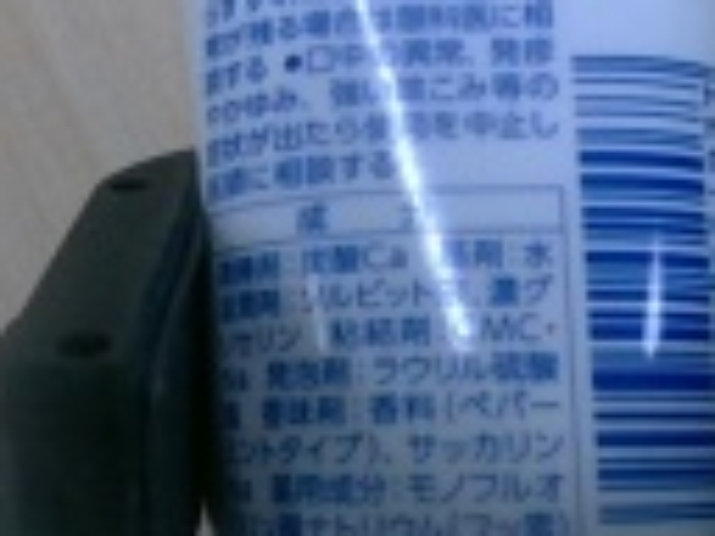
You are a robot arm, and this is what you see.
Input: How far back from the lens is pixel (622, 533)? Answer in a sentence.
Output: Relative to the camera, pixel (622, 533) sits at a depth of 8 cm.
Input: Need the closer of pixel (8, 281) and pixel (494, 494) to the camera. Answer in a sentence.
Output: Comparing pixel (8, 281) and pixel (494, 494), the smaller distance from the camera belongs to pixel (494, 494).
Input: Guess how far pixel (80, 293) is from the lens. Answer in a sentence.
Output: The camera depth at pixel (80, 293) is 8 cm.
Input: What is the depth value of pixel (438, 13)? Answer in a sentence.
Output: Looking through the camera, pixel (438, 13) is about 8 cm away.
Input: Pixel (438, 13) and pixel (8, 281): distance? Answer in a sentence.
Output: distance from pixel (438, 13) to pixel (8, 281) is roughly 6 cm
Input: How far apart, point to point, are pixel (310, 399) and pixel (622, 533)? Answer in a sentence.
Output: Pixel (622, 533) lies at a distance from pixel (310, 399) of about 2 cm.
